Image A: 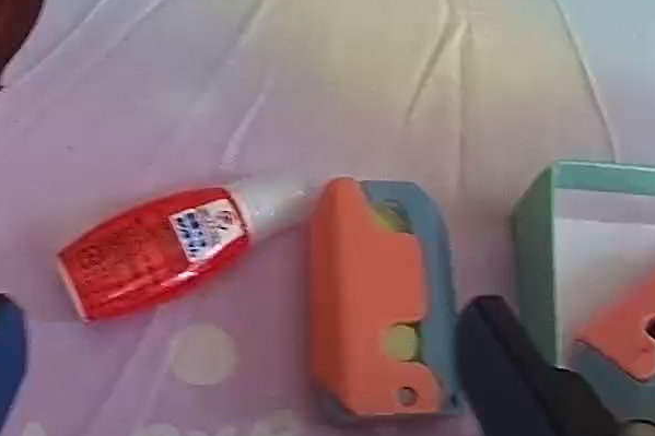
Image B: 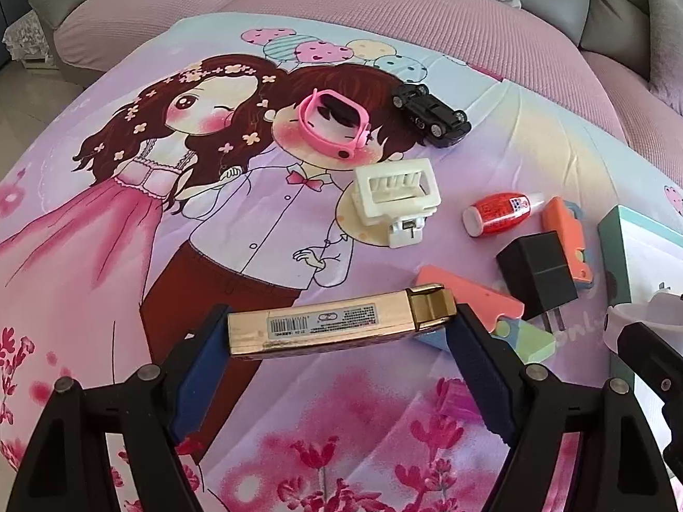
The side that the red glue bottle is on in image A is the left.
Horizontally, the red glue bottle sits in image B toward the right.
